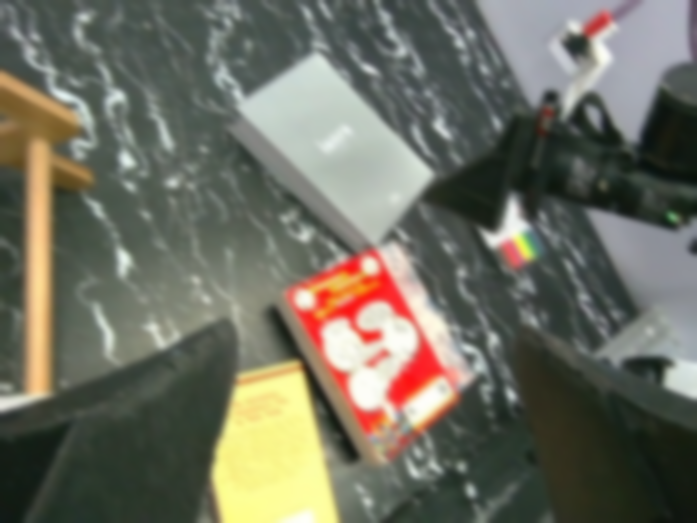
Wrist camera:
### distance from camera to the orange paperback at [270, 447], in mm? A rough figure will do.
446 mm

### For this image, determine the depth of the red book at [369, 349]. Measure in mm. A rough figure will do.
497 mm

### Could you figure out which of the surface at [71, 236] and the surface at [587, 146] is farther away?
the surface at [71, 236]

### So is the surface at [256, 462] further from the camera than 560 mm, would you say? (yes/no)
no

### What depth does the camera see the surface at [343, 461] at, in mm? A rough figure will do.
490 mm

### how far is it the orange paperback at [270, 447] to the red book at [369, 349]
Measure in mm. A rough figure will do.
136 mm

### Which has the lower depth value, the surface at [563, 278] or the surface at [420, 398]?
the surface at [420, 398]

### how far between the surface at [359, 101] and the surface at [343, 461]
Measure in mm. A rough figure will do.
434 mm

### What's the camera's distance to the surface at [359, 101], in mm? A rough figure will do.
613 mm

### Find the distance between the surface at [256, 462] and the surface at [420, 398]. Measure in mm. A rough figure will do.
180 mm

